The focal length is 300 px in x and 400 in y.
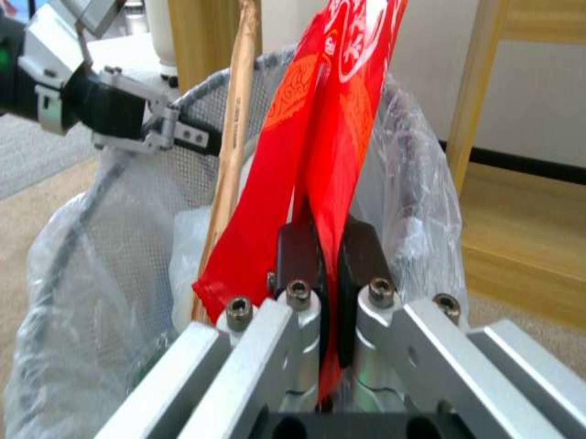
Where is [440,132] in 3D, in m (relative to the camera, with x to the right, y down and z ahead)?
(0.548, -0.246, 1.108)

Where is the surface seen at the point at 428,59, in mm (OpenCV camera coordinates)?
(480, -433, 1058)

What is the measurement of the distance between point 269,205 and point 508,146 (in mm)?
1219

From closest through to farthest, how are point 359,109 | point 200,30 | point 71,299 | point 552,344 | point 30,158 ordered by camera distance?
point 359,109
point 71,299
point 552,344
point 200,30
point 30,158

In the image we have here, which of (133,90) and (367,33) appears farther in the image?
(133,90)

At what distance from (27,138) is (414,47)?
5.017ft

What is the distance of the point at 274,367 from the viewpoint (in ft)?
0.227

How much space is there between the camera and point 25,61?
18.6 cm

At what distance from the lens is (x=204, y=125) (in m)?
0.253

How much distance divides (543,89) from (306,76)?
119.1 centimetres

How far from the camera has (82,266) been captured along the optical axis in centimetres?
19.1

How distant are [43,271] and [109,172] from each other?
0.070 meters

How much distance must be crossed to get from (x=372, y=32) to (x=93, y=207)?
0.656 ft

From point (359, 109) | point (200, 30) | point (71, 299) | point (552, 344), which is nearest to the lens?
point (359, 109)

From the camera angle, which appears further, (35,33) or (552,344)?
(552,344)

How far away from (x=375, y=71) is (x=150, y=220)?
0.678ft

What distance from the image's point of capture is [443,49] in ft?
3.373

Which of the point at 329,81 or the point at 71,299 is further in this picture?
the point at 71,299

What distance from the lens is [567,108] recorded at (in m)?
0.945

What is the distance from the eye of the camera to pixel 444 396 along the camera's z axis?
0.065 meters

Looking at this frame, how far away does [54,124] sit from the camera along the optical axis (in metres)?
0.199

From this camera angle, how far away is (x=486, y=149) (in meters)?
1.081

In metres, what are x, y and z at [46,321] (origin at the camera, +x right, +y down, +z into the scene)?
(-0.134, 0.041, 0.158)
